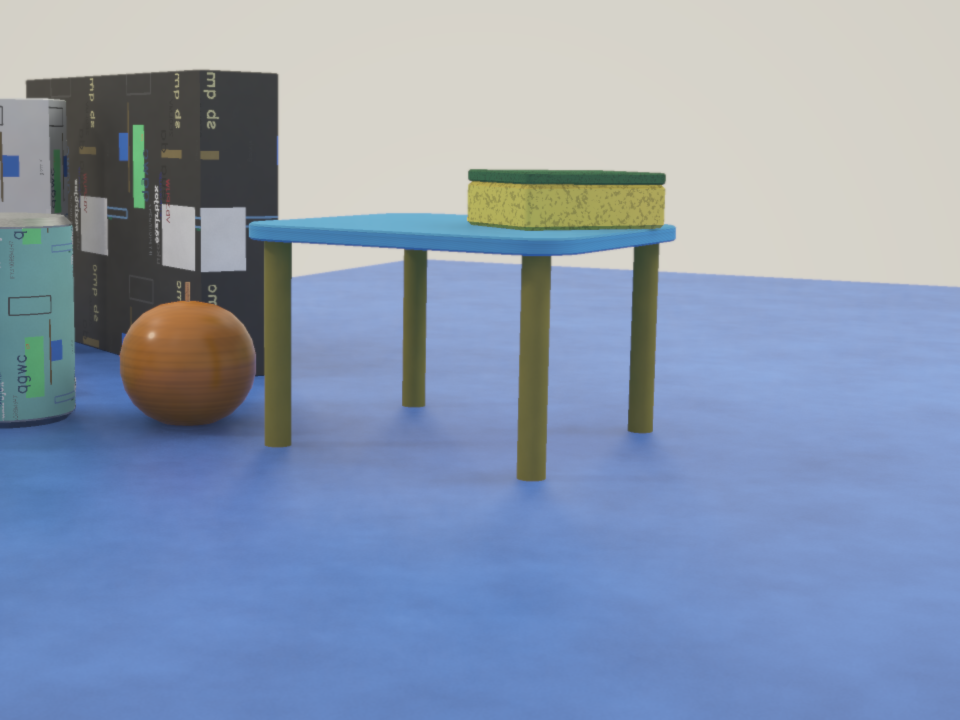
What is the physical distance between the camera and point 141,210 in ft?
3.309

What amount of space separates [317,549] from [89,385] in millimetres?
408

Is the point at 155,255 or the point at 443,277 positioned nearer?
the point at 155,255

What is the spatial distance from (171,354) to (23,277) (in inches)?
3.48

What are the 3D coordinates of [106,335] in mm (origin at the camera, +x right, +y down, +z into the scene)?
(-267, -18, 1072)

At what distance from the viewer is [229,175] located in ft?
3.105

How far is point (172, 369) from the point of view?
77.0 centimetres

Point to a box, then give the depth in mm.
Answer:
[167,194], 975 mm

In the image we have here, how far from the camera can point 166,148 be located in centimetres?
97.1

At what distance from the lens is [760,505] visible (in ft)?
2.137

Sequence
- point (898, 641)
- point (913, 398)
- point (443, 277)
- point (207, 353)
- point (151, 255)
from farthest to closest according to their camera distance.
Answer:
point (443, 277), point (151, 255), point (913, 398), point (207, 353), point (898, 641)

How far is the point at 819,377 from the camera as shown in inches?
40.14

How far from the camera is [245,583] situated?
52.3 centimetres

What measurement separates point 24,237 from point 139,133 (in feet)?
0.800

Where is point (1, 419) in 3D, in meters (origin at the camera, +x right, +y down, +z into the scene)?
(-0.250, 0.031, 0.783)

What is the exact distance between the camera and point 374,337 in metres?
1.182

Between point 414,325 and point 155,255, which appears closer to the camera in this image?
point 414,325

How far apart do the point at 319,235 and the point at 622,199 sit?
0.151 meters
